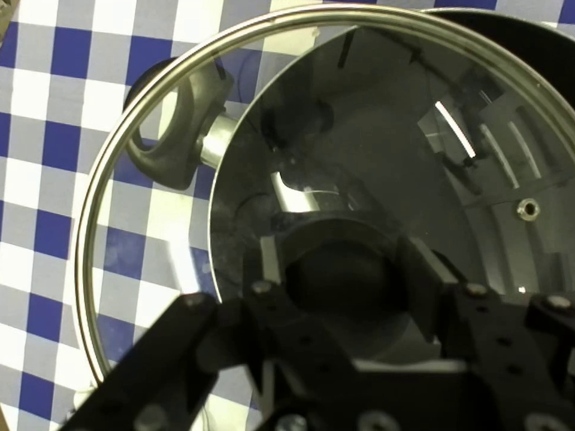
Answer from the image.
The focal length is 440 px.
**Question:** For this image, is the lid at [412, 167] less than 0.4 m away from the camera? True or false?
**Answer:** True

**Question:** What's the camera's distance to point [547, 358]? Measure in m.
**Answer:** Approx. 0.121 m

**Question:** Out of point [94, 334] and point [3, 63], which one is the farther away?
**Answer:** Point [3, 63]

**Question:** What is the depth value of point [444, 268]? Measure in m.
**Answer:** Approx. 0.145 m

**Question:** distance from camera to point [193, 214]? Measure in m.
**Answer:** Approx. 0.394 m

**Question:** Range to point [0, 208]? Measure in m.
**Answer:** Approx. 0.441 m

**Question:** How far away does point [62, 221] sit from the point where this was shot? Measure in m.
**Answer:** Approx. 0.426 m

